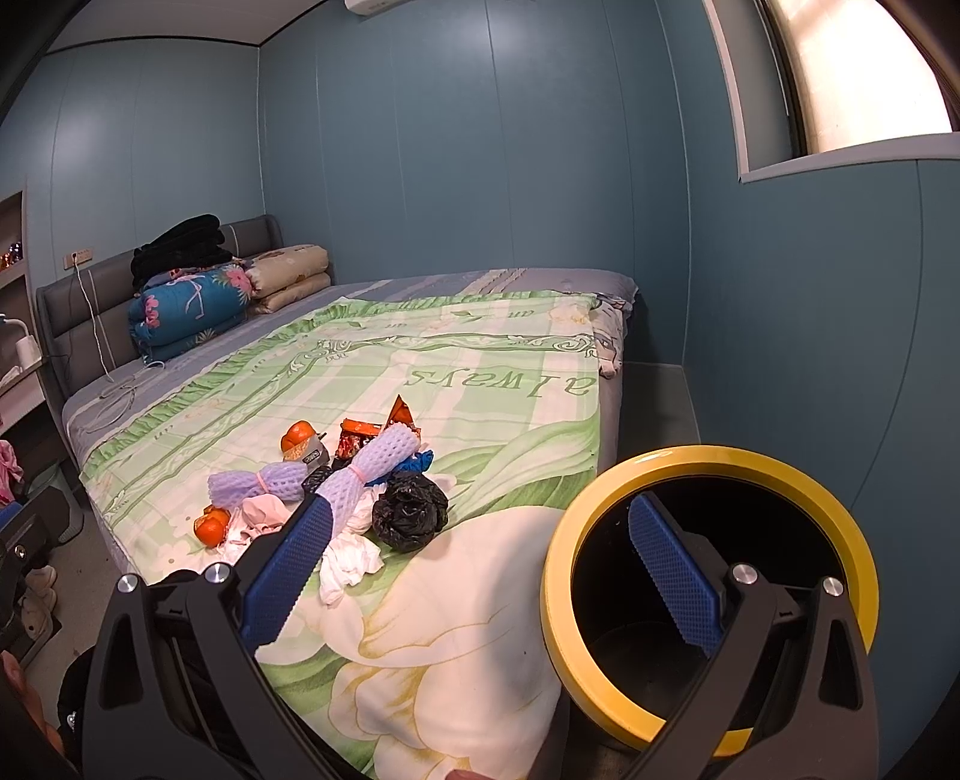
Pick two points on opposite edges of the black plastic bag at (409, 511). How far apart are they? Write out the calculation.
Physical size ≈ 6.3 cm
Edges: (383, 493), (438, 533)
Size in the image = √((438 − 383)² + (533 − 493)²) = 68 px
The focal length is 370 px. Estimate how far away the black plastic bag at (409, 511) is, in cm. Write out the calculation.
Distance from the camera = focal length × physical size ÷ size in the image = 370 × 6.3 ÷ 68 = 34.3 cm
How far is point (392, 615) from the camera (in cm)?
25.4
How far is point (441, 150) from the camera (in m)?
1.617
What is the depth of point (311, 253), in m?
1.961
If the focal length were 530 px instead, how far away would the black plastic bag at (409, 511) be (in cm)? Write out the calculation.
Distance from the camera = focal length × physical size ÷ size in the image = 530 × 6.3 ÷ 68 = 49.1 cm
